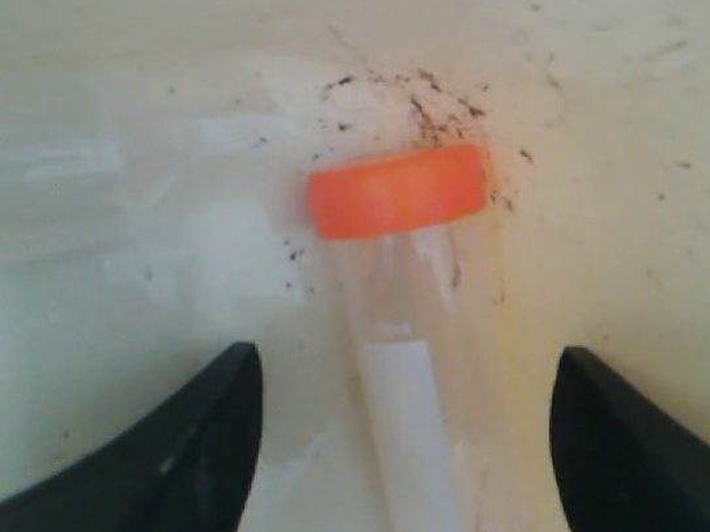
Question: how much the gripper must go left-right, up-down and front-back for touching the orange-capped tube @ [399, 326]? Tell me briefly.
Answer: Roughly 3 millimeters left, 2 millimeters up and 20 millimeters forward.

